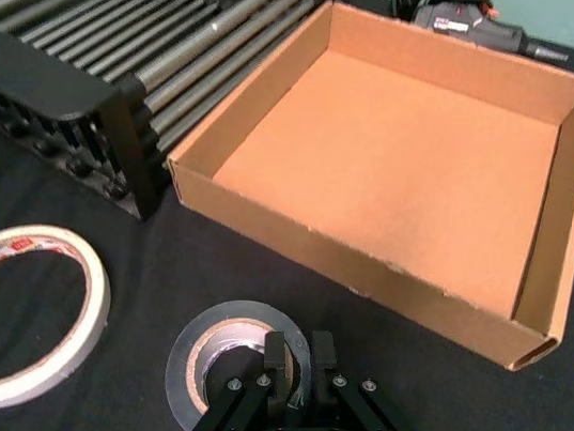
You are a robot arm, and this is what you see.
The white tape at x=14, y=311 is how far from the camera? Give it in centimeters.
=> 21.0 centimeters, roughly.
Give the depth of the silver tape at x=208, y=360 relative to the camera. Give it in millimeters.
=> About 188 millimeters from the camera.
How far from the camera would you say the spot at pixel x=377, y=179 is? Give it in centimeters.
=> 26.7 centimeters or so.
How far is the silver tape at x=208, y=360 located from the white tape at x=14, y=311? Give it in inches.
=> Roughly 4.2 inches in a straight line.
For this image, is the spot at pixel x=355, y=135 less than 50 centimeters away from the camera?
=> Yes
